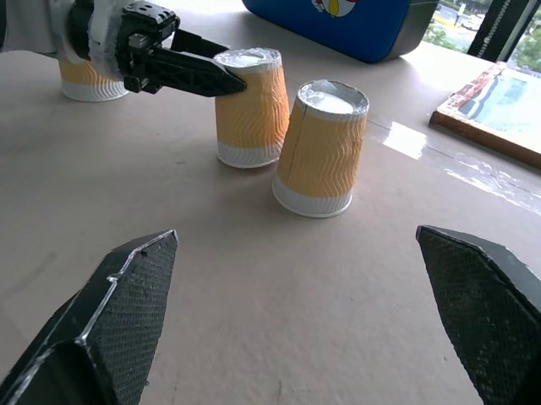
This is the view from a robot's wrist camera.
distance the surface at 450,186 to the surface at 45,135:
37.2 cm
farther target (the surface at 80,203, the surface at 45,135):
the surface at 45,135
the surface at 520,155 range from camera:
35.1 cm
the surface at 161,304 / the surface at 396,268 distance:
18.0 cm
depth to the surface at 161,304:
8.9 cm
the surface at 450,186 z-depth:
30.4 cm
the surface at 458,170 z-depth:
32.7 cm
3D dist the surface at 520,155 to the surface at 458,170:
8.6 cm
